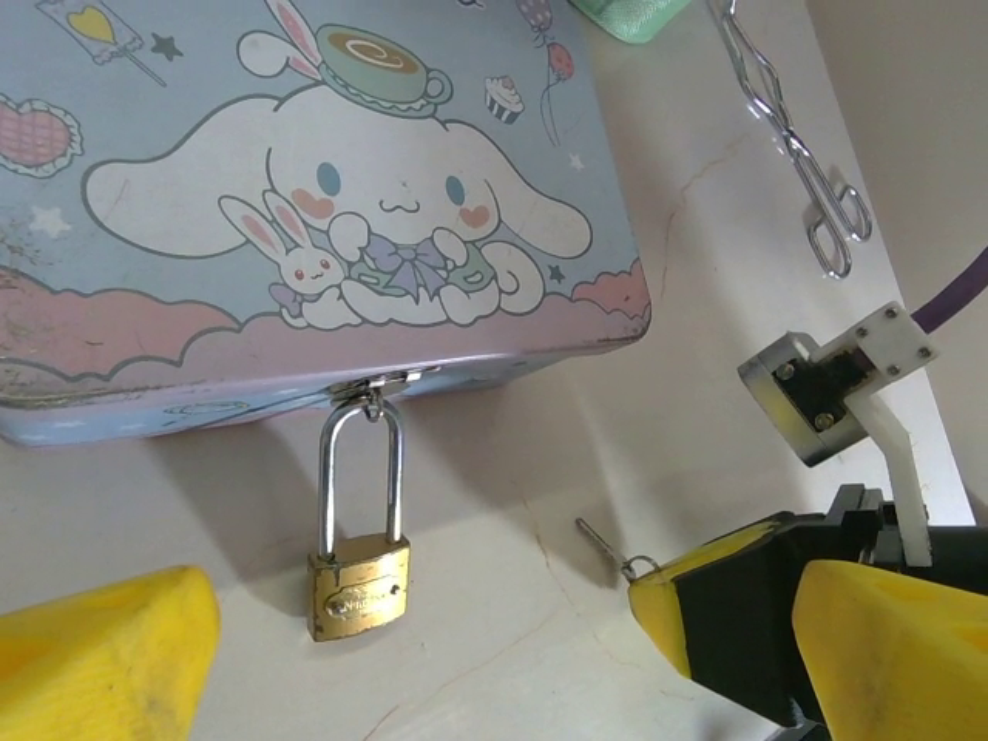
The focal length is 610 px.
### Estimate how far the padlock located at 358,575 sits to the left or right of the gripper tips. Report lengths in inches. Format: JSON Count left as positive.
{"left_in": 1.6}

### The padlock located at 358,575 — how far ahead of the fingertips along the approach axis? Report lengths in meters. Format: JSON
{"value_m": 0.063}

